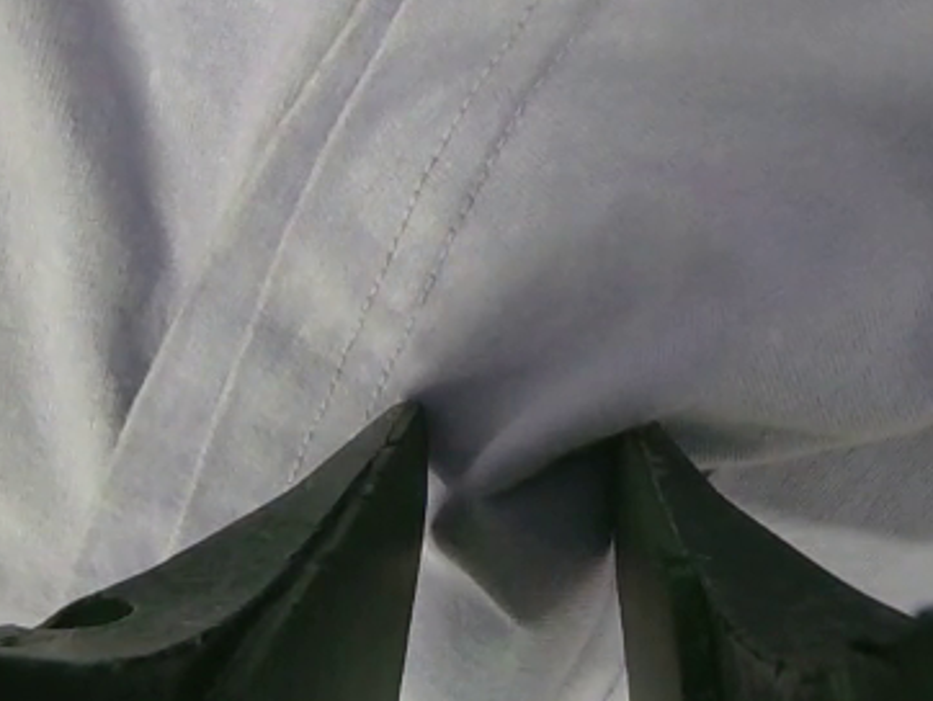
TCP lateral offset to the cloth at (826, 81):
3.8 cm to the right
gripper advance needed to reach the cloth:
1.5 cm
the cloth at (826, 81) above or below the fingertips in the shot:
above
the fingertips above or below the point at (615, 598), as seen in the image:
above
